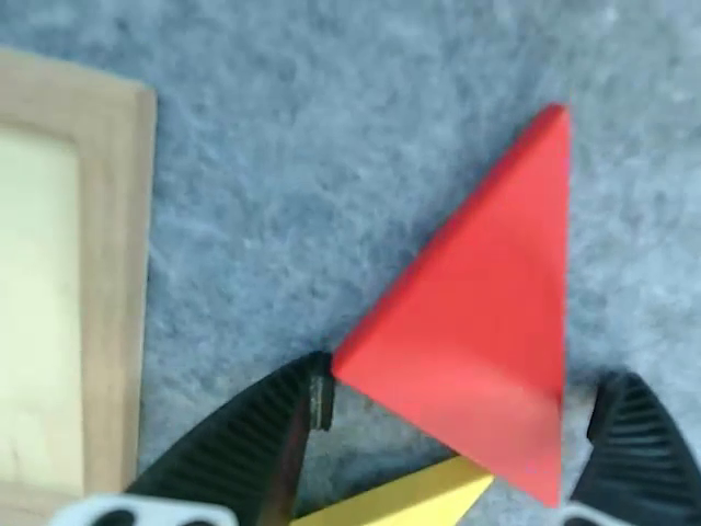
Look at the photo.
What's the range from the camera to the carpet near 330,132? (in centimeters) Answer: 9.2cm
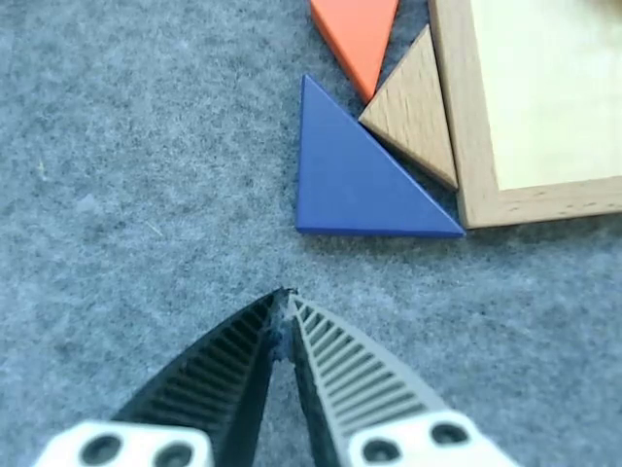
What's the range from the camera to the blue triangle near 354,185? (in centimeters) Answer: 12.0cm
